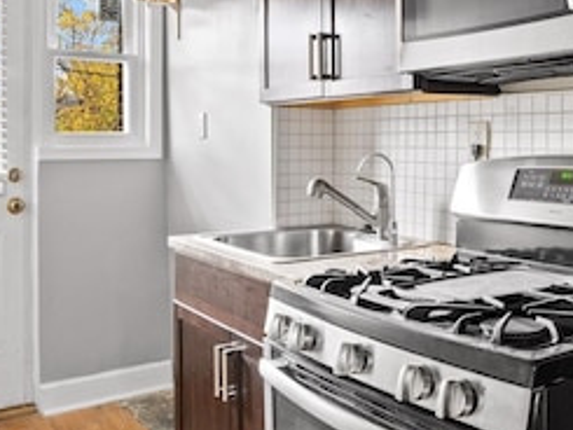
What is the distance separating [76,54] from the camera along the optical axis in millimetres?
3728

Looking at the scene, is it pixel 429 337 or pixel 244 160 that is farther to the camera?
pixel 244 160

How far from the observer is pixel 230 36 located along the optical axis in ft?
10.5

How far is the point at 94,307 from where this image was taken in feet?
12.7

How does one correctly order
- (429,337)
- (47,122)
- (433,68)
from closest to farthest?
(429,337) < (433,68) < (47,122)

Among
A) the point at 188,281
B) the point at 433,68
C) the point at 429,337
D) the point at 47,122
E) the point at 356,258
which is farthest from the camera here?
the point at 47,122

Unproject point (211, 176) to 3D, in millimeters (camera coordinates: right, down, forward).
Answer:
(-319, -182, 3436)

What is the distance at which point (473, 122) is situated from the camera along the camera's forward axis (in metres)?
2.24

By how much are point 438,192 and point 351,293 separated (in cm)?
80

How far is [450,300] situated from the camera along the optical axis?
1.59 meters

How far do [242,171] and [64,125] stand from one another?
1.10 metres

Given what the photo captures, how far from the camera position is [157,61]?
3.86m

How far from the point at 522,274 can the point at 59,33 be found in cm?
271

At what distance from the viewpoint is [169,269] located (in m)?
4.00

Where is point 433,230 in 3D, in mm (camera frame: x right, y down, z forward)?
(484, 47, 2457)

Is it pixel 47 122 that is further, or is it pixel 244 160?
pixel 47 122

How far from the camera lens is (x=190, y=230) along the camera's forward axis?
12.1ft

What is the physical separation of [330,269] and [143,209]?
202cm

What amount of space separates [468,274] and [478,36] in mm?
593

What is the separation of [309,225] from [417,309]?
4.58 feet

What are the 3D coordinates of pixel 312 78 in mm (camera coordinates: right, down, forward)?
(85, -437, 2386)

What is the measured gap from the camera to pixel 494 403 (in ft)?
4.11

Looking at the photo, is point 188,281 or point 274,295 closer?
point 274,295
